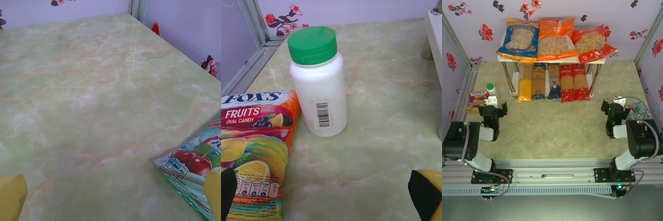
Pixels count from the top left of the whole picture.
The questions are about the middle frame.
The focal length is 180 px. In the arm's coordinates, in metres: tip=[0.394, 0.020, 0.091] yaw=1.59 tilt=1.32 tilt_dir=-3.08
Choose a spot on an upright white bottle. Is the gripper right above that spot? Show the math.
Upright white bottle: pixel (318, 87)
Where the gripper would land: (335, 214)
Error right in the picture ≈ -0.006 m
Error up in the picture ≈ 0.075 m
Picture right, in the arm's axes = (cos(yaw), sin(yaw)) = (cos(1.59), sin(1.59)) = (-0.019, 1.000)
Picture up, in the arm's axes = (-sin(yaw), cos(yaw)) = (-1.000, -0.019)
Move = error right · picture right + error up · picture up = -0.006 · (-0.019, 1.000) + 0.075 · (-1.000, -0.019) = (-0.075, -0.007) m
Goal = tip + move = (0.394, 0.020) + (-0.075, -0.007) = (0.319, 0.013) m
Length of the move = √((-0.075)² + (-0.007)²) = 0.075 m
Lined up (within 0.02 m)? 0.075 ≥ 0.02, so no
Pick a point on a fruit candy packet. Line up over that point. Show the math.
Fruit candy packet: pixel (249, 147)
Where the gripper would land: (335, 214)
Error right in the picture ≈ -0.078 m
Error up in the picture ≈ 0.050 m
Picture right, in the arm's axes = (cos(yaw), sin(yaw)) = (cos(1.59), sin(1.59)) = (-0.019, 1.000)
Picture up, in the arm's axes = (-sin(yaw), cos(yaw)) = (-1.000, -0.019)
Move = error right · picture right + error up · picture up = -0.078 · (-0.019, 1.000) + 0.050 · (-1.000, -0.019) = (-0.049, -0.079) m
Goal = tip + move = (0.394, 0.020) + (-0.049, -0.079) = (0.345, -0.059) m
Length of the move = √((-0.049)² + (-0.079)²) = 0.093 m
Lined up already (within 0.02 m)? 0.093 ≥ 0.02, so no
